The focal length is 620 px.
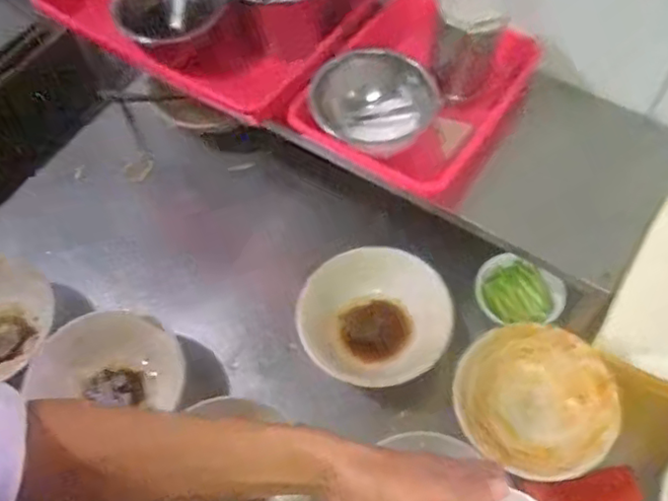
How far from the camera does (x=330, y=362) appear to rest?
26.07 inches

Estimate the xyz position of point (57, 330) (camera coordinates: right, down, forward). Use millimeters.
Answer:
(-285, 85, 658)

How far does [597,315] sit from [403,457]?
11.15 inches

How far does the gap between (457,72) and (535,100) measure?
0.293ft

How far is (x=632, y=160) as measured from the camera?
0.650 meters

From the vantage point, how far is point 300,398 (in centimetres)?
66.8

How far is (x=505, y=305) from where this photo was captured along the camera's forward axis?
67.9cm

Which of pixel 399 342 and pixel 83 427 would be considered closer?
pixel 83 427

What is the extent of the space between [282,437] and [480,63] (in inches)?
15.63

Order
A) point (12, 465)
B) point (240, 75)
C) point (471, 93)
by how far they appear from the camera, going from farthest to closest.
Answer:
1. point (240, 75)
2. point (471, 93)
3. point (12, 465)

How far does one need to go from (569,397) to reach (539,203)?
219 millimetres

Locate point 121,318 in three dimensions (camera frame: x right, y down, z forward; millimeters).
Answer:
(-222, 73, 665)

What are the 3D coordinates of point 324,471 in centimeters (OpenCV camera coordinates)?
(-0.7, 15.9, 43.5)

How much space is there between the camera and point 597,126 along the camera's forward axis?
644 millimetres

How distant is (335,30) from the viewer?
26.70 inches

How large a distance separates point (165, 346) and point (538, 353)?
39.6 centimetres

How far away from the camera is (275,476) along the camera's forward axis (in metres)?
0.437

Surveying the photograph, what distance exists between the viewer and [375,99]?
2.117 feet

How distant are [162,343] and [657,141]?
56.0cm

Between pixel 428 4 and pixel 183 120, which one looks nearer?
pixel 428 4

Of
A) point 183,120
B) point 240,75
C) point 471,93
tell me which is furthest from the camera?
point 183,120

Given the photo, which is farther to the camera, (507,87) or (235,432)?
(507,87)

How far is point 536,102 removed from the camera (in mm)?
639
